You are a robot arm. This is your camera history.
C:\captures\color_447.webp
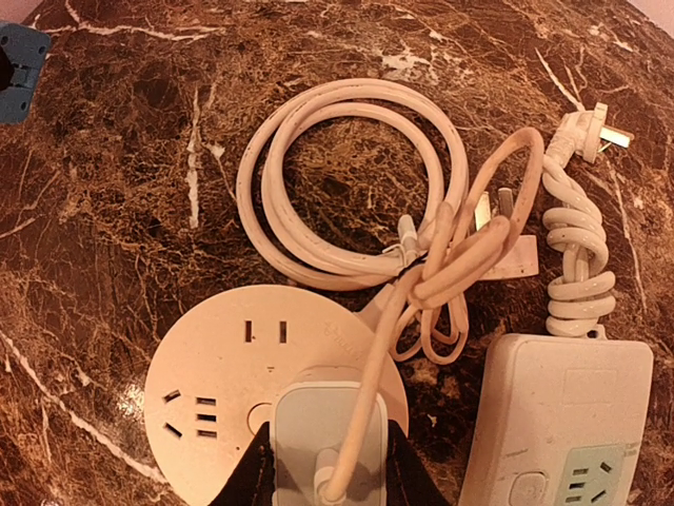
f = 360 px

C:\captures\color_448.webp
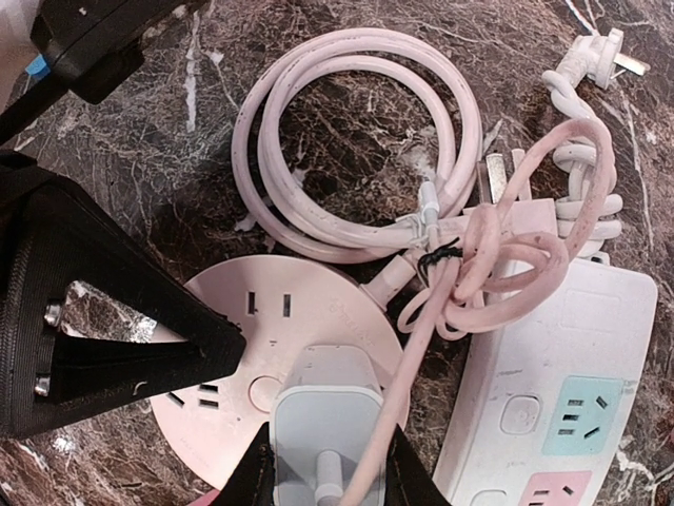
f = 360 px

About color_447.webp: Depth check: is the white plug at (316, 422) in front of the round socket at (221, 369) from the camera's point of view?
Yes.

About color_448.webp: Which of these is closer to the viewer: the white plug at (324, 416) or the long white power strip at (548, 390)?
The white plug.

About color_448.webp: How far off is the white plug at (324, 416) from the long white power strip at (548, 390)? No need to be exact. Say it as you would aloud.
Nine centimetres.

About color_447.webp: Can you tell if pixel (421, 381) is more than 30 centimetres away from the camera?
No.

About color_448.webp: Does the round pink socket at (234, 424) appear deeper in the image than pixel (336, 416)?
Yes.

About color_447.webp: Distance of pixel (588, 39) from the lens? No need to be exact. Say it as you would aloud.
Eighteen centimetres.

